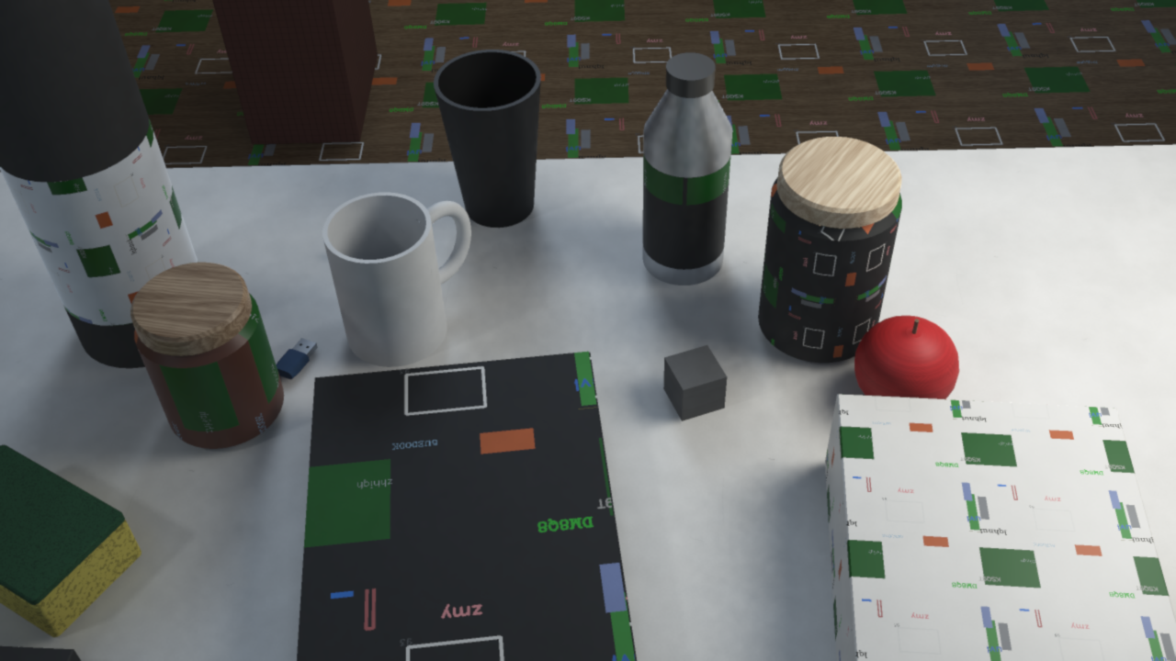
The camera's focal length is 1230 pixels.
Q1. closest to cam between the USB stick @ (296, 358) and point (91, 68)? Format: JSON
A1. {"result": "point (91, 68)"}

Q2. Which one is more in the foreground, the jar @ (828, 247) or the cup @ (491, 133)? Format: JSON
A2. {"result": "jar"}

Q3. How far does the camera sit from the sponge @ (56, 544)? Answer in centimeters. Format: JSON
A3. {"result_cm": 65.9}

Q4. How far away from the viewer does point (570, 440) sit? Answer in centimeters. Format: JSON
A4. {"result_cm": 70.8}

